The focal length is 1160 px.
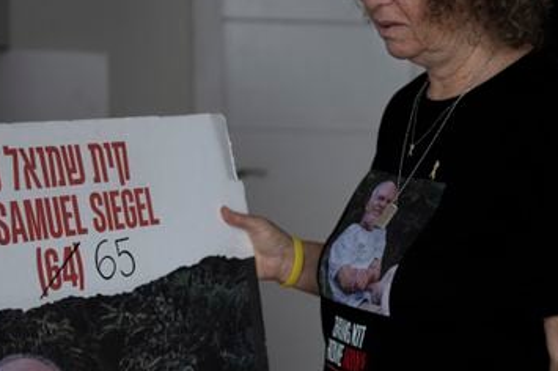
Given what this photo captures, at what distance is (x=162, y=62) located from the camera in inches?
162

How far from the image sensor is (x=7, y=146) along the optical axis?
3.71 feet

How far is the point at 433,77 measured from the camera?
136 cm

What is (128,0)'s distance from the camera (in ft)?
13.5

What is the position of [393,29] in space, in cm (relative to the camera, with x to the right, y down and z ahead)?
(13, -17, 129)

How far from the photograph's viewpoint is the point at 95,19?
4.10 meters

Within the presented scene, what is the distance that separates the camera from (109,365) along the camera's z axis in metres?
1.16

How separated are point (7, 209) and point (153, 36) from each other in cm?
305

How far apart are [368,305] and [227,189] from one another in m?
0.20

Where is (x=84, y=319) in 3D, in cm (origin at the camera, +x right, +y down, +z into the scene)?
(-19, 13, 115)

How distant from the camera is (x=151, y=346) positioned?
1.18 m

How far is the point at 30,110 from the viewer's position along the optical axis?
4.06 metres

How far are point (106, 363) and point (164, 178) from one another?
0.20 metres

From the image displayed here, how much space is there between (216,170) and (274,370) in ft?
10.0

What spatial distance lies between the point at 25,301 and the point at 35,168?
13 centimetres

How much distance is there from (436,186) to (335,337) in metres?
0.22

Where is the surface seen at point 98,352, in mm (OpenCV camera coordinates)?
(-177, 165, 1156)

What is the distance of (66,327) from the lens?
1.14 m
